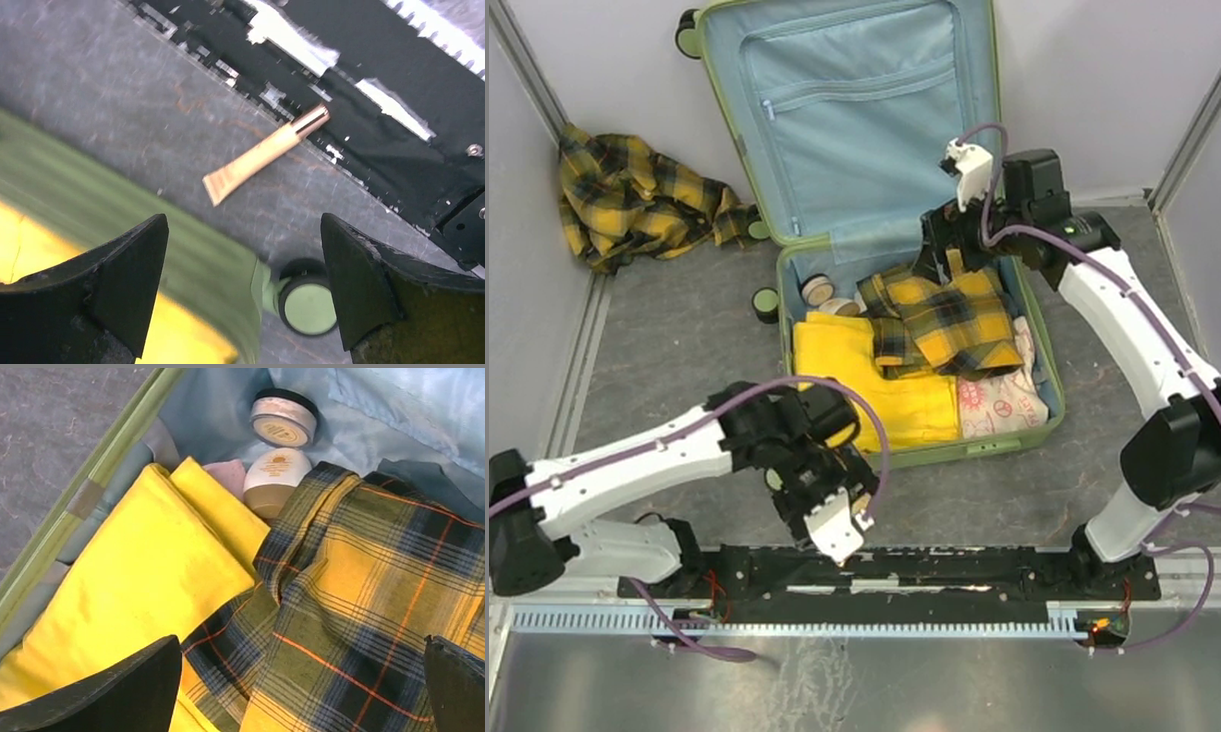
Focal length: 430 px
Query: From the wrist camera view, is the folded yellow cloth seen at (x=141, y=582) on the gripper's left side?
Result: Yes.
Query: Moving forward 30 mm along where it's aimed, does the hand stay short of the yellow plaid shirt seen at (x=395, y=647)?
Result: Yes.
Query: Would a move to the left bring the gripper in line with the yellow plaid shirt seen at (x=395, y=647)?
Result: No.
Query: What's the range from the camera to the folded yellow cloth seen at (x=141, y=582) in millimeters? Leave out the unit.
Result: 348
